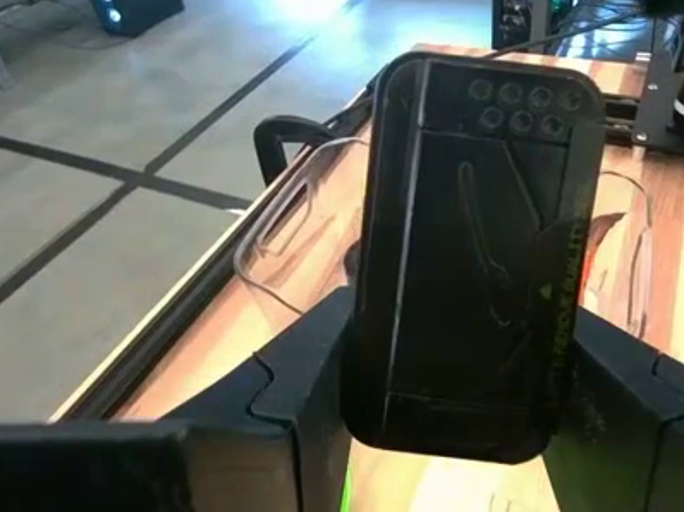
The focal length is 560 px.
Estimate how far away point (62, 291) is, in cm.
174.2
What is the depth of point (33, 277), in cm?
180.0
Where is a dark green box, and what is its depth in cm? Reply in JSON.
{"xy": [471, 253], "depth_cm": 7.6}
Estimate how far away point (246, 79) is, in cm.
273.6
